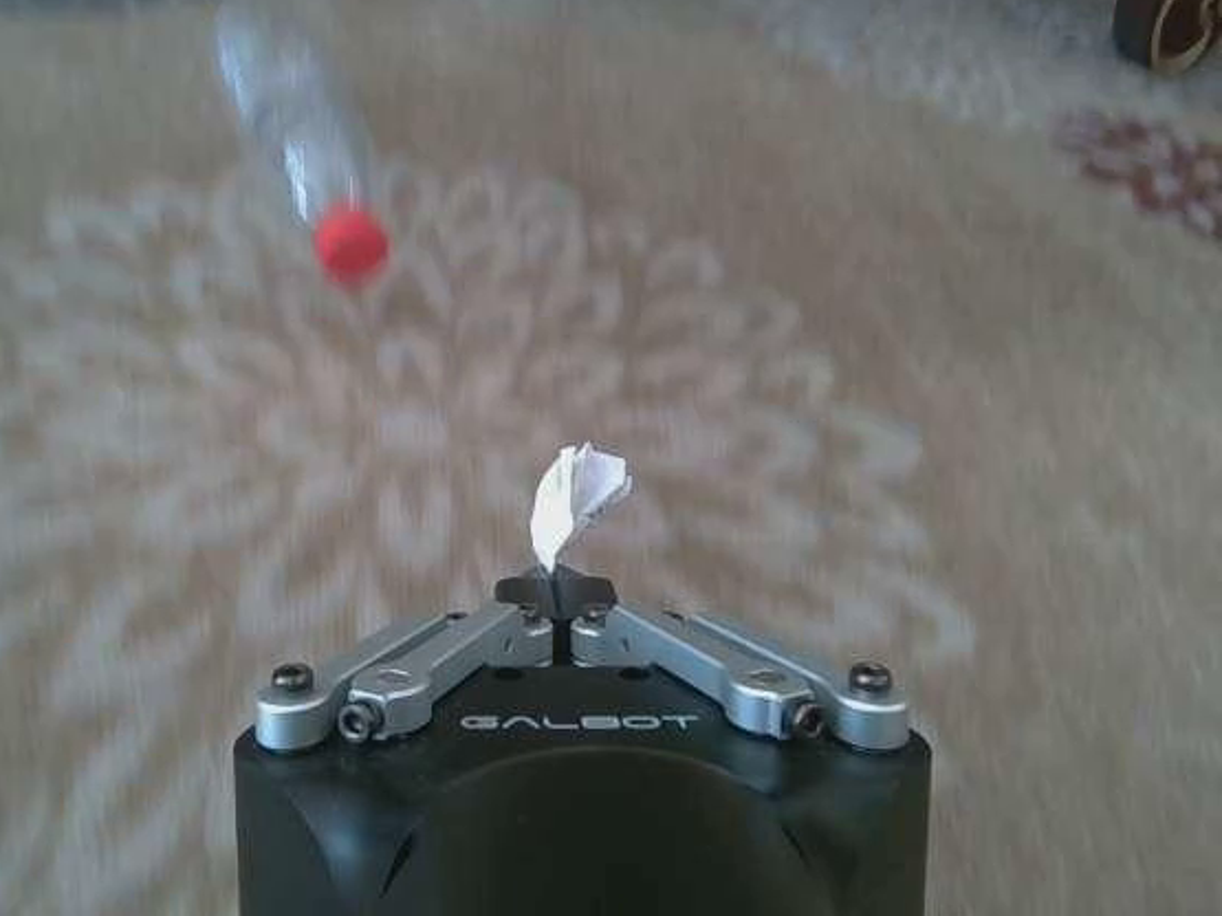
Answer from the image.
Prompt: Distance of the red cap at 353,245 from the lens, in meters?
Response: 0.368 meters

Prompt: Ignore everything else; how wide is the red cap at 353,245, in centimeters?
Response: 2.9 centimeters

